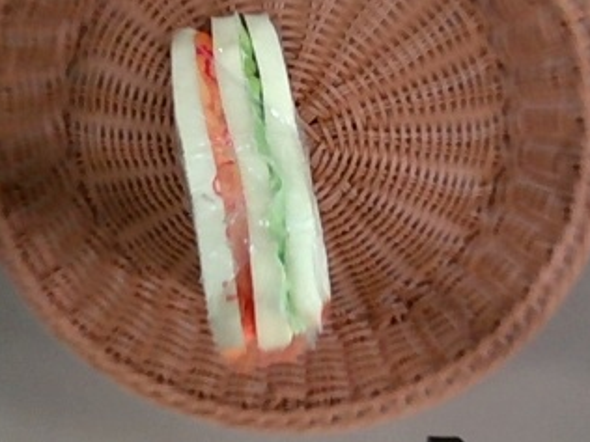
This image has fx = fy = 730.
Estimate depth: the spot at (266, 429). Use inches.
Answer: 14.5 in
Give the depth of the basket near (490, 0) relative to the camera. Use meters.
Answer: 0.324 m
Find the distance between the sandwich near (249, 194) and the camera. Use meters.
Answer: 0.284 m
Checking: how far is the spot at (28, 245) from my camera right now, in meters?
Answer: 0.356 m
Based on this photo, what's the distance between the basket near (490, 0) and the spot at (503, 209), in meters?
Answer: 0.101 m
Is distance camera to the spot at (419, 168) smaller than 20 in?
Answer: Yes
